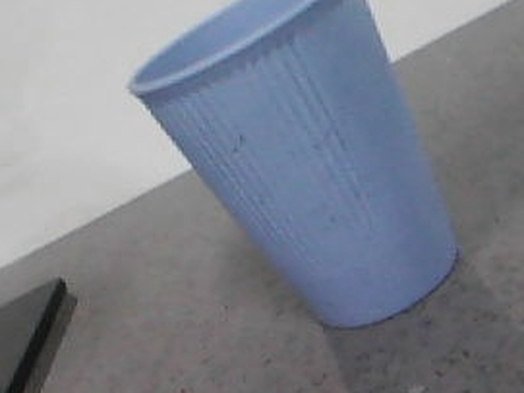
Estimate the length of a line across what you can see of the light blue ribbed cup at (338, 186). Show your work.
Physical span ≈ 12.2 cm
Edges: (230, 6), (409, 305)
Apparent span = √((409 − 230)² + (305 − 6)²) = 348 px
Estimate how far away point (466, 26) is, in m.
0.536
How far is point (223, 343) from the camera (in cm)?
36.0
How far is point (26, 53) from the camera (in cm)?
58.4
